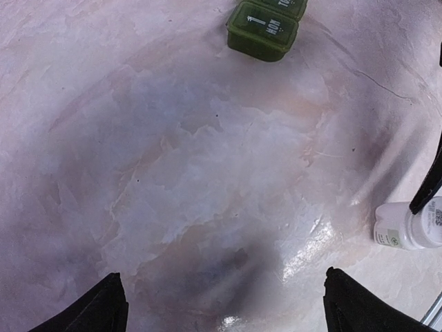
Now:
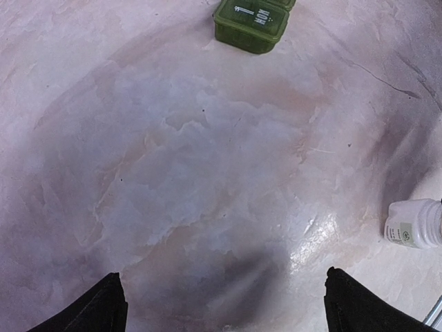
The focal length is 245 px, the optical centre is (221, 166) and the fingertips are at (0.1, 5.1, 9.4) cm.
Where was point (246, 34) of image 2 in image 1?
[257, 43]
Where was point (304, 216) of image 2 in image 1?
[311, 216]
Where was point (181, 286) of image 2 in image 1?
[194, 282]
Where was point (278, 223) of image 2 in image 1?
[286, 222]
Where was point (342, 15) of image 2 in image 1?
[347, 24]
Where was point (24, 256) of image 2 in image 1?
[39, 254]
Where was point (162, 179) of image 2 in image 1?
[177, 180]
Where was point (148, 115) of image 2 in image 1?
[163, 119]
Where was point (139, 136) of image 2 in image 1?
[155, 139]
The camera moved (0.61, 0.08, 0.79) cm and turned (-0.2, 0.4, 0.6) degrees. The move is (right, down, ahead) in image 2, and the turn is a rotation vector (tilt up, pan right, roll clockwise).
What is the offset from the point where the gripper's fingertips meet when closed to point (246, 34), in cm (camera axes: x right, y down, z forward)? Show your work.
In image 1: (257, 43)
Lens distortion: too large to triangulate
Estimated depth ≈ 12.3 cm
Right of the camera ≈ 1.4 cm
Down from the camera ≈ -7.4 cm
Offset = (right, down, depth) − fingertips = (1.4, -7.4, 12.3) − (0.1, 5.1, 9.4) = (1.3, -12.5, 2.9) cm
Between the fingers? no
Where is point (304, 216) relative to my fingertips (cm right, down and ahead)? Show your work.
In image 1: (311, 216)
Lens distortion: small
With the camera's turn undone = (311, 216) rotated by (0.2, -0.4, -0.6) degrees = (310, 214)
Parallax in x = 310 − 304 = 6 px, too small to triangulate
Estimated depth ≈ 12.9 cm
Right of the camera ≈ 4.6 cm
Down from the camera ≈ 2.8 cm
Offset = (right, down, depth) − fingertips = (4.6, 2.8, 12.9) − (0.1, 5.1, 9.4) = (4.5, -2.3, 3.5) cm
Between the fingers? no
